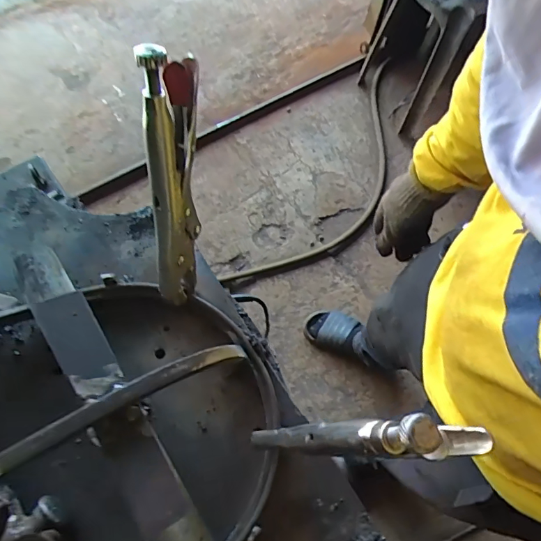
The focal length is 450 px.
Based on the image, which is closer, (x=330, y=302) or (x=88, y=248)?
(x=88, y=248)

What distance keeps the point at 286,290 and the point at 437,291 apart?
2.702 feet

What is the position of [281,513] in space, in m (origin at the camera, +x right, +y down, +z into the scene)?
(0.008, 0.170, 0.313)

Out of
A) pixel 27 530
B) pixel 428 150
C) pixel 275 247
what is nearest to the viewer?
pixel 27 530

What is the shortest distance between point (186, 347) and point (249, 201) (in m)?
1.009

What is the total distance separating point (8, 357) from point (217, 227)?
0.979 metres

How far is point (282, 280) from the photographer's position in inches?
49.62

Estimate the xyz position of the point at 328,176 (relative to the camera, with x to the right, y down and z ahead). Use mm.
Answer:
(183, -297, 1404)

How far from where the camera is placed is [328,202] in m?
1.369

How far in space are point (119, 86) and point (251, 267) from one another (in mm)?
773

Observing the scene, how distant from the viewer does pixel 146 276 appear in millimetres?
371

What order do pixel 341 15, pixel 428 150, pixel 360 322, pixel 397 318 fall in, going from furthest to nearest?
pixel 341 15
pixel 360 322
pixel 397 318
pixel 428 150

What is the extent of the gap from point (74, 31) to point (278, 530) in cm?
187.2

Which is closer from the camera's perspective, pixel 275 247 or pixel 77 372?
pixel 77 372

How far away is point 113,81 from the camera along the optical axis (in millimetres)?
1484

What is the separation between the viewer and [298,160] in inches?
55.63

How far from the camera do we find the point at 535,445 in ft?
0.830

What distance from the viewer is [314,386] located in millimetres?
1143

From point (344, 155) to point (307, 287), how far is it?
480 mm

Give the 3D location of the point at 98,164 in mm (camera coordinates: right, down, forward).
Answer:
(-514, -316, 1336)

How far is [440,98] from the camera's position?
1.417m

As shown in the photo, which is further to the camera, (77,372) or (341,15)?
(341,15)

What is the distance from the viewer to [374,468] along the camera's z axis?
0.942 meters
